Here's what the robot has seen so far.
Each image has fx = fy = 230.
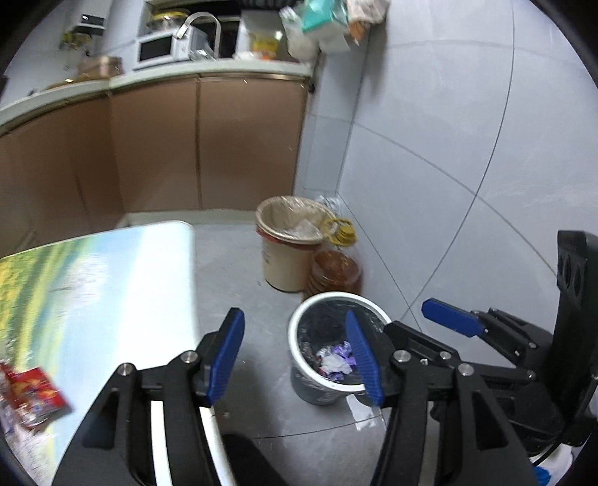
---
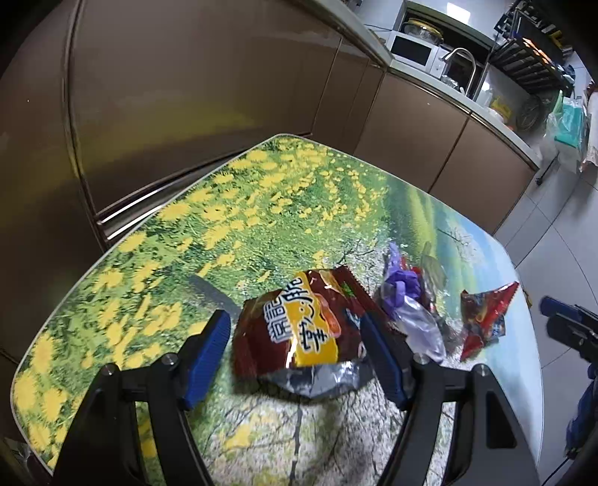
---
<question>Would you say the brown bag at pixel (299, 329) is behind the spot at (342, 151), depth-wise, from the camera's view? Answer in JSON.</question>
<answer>{"answer": false}</answer>
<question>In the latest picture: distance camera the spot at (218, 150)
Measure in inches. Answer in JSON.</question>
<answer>{"answer_in": 14}</answer>
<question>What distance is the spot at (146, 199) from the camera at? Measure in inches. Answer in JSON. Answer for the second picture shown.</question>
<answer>{"answer_in": 10}</answer>
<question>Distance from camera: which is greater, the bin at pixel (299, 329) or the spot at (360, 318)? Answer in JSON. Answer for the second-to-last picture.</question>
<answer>{"answer": "bin at pixel (299, 329)"}</answer>
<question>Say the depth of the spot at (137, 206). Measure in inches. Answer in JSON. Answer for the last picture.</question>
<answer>{"answer_in": 10}</answer>
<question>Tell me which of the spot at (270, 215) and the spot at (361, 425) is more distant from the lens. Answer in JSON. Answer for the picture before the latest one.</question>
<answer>{"answer": "spot at (270, 215)"}</answer>
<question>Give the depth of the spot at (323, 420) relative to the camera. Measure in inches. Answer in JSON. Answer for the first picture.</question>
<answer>{"answer_in": 20}</answer>
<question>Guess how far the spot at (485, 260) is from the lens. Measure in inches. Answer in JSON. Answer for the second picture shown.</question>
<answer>{"answer_in": 12}</answer>
